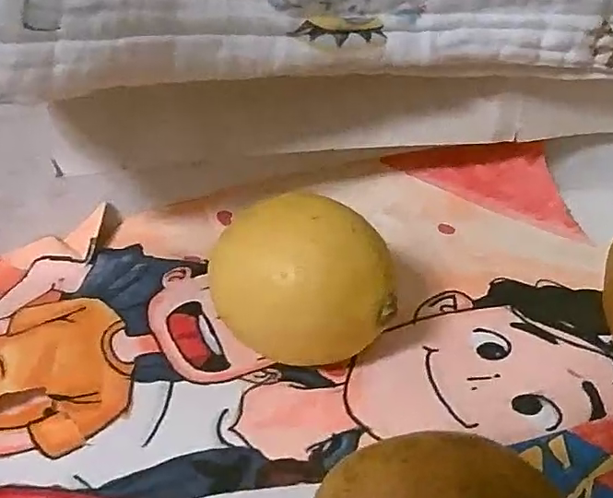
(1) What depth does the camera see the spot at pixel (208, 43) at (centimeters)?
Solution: Estimated at 21.7 cm.
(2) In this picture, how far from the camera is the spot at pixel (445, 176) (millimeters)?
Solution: Roughly 309 mm.
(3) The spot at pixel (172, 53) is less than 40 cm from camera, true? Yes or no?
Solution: yes
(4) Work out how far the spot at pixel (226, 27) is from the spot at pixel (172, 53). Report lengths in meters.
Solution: Somewhere around 0.020 m.
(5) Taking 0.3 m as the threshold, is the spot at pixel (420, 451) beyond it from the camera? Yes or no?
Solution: no
